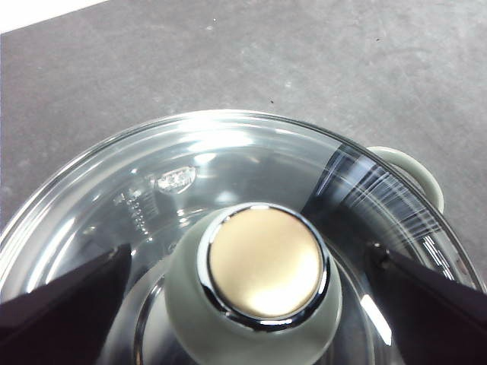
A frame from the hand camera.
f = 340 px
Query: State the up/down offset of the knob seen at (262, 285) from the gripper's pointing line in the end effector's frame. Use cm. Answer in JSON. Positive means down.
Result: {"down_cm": 0.3}
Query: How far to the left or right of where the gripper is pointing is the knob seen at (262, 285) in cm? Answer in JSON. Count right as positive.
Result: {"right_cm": 0.5}
